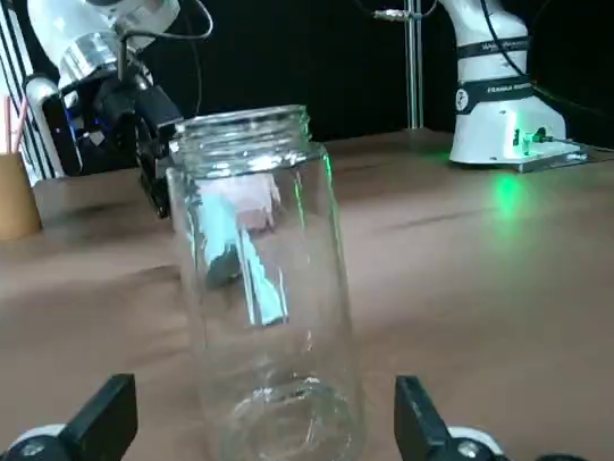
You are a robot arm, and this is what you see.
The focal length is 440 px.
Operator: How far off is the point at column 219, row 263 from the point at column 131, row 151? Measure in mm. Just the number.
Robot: 345
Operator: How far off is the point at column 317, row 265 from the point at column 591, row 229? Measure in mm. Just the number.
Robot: 415
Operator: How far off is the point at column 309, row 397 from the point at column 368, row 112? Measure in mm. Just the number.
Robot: 1337
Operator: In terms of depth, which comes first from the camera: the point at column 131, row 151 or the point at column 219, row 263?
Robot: point at column 219, row 263
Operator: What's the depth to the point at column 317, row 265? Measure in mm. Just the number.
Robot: 180
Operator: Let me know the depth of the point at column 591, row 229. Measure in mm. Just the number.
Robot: 471
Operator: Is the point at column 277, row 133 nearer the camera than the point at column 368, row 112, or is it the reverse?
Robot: point at column 277, row 133
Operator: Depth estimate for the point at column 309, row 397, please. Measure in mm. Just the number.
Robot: 191
